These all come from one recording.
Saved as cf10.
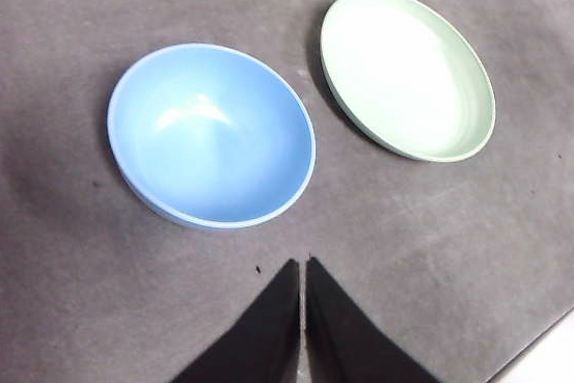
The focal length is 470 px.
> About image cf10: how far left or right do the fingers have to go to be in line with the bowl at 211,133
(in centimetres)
Approximately 7.1 cm left.
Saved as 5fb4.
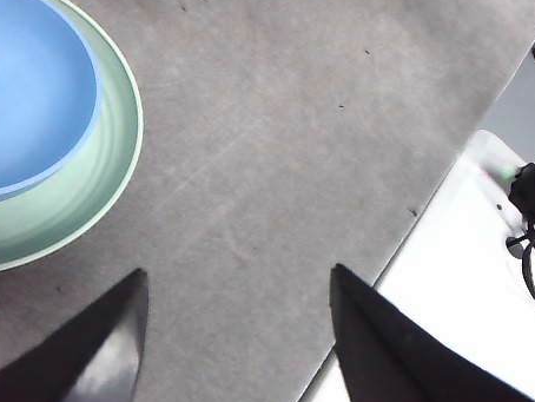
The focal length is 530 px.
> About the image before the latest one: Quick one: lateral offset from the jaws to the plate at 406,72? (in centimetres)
Something like 10.6 cm right.
